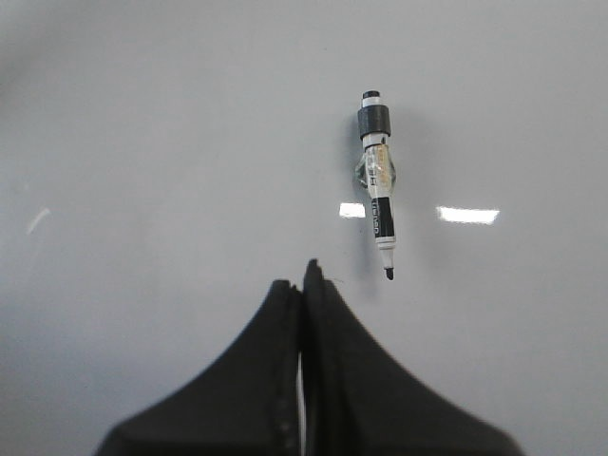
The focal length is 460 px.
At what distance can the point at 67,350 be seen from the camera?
13.78 inches

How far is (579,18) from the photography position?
380 millimetres

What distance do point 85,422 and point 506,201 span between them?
0.358 m

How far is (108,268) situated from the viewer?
355 mm

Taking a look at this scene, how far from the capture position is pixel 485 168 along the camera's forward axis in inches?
14.39

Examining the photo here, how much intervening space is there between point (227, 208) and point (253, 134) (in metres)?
0.062

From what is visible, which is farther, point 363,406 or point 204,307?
point 204,307

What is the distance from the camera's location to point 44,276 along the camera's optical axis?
1.163 ft

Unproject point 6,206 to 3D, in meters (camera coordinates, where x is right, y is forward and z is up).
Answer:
(-0.228, 0.359, 0.000)

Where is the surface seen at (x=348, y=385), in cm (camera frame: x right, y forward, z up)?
(0.7, 7.2, -2.8)

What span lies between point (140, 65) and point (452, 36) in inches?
9.86

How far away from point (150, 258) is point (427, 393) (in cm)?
31.6

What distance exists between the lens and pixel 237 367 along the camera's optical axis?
0.078 meters

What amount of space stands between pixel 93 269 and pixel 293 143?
7.07 inches

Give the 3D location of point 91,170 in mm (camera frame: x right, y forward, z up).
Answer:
(-165, 362, 28)

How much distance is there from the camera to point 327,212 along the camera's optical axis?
0.360 metres

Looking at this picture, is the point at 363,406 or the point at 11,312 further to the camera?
the point at 11,312

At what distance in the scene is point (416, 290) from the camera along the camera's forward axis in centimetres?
35.6

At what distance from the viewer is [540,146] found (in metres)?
0.367

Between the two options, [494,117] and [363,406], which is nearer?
[363,406]

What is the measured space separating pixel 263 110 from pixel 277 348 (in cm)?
30.1
